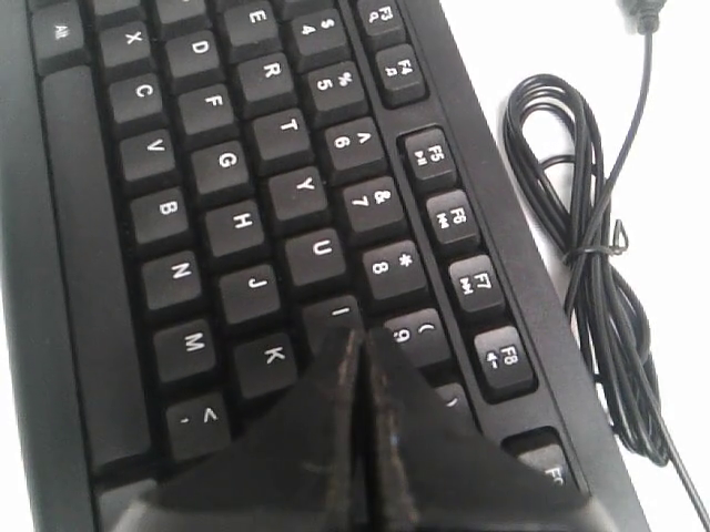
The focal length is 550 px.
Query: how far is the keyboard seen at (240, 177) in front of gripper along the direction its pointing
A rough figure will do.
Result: 0.05 m
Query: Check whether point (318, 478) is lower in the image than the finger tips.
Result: Yes
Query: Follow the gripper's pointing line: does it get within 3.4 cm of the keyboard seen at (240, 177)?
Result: No
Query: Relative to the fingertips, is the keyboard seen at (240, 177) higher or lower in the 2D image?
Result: Higher
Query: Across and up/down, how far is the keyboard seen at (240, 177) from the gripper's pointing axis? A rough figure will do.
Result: Left: 0.03 m and up: 0.04 m
